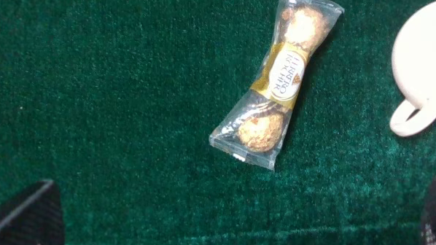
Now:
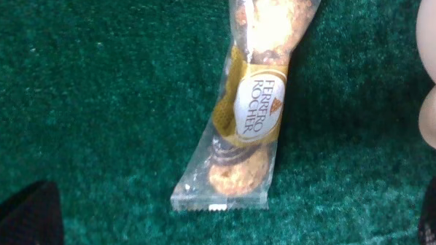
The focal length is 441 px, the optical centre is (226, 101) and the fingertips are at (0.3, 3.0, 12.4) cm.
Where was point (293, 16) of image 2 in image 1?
[316, 24]
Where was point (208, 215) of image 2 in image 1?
[225, 176]
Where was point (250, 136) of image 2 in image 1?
[277, 94]
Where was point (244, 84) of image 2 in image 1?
[281, 54]
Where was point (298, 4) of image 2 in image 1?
[320, 20]
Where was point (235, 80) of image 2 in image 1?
[275, 54]
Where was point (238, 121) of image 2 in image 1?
[272, 79]
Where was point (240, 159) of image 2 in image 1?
[266, 113]
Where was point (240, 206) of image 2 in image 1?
[254, 163]
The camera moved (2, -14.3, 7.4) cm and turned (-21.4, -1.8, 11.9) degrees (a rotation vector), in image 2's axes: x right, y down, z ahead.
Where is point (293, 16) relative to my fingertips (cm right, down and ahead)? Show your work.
In image 1: (316, 24)
Lens distortion: small
With the camera's turn undone = (316, 24) rotated by (21.4, 1.8, -11.9) degrees = (306, -190)
Disparity in y = -190 - 16 = -206 px
Pixels from centre = -190 - 101 = -291 px
Depth = (focal length * move down - pixels from centre * move ahead) / disparity = (441 * (-14.3) - (-291) * 7.4) / (-206) = (-6306.3 - (-2153.4)) / (-206) = -4152.9 / (-206) = 20.2 cm
Right of the camera = (x - centre x) * depth / focal length = (293 - 226) * 20.2 / 441 = 3.1 cm
Down from the camera = (y - centre y) * depth / focal length = (16 - 101) * 20.2 / 441 = -3.9 cm
From the fingertips = (right, down, depth) - fingertips = (3.1, -3.9, 20.2) - (0.3, 3.0, 12.4) = (2.8, -6.9, 7.8) cm
Would the fingertips close on that exact spot? no
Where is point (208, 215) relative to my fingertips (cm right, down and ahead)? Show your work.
In image 1: (225, 176)
Lens distortion: small
With the camera's turn undone = (225, 176) rotated by (21.4, 1.8, -11.9) degrees = (237, 8)
Disparity in y = 8 - 215 = -207 px
Pixels from centre = 8 - 101 = -93 px
Depth = (focal length * move down - pixels from centre * move ahead) / disparity = (441 * (-14.3) - (-93) * 7.4) / (-207) = (-6306.3 - (-688.2)) / (-207) = -5618.1 / (-207) = 27.1 cm
Right of the camera = (x - centre x) * depth / focal length = (208 - 226) * 27.1 / 441 = -1.1 cm
Down from the camera = (y - centre y) * depth / focal length = (215 - 101) * 27.1 / 441 = 7.0 cm
From the fingertips = (right, down, depth) - fingertips = (-1.1, 7.0, 27.1) - (0.3, 3.0, 12.4) = (-1.4, 4.0, 14.7) cm
Would the fingertips close on that exact spot? no
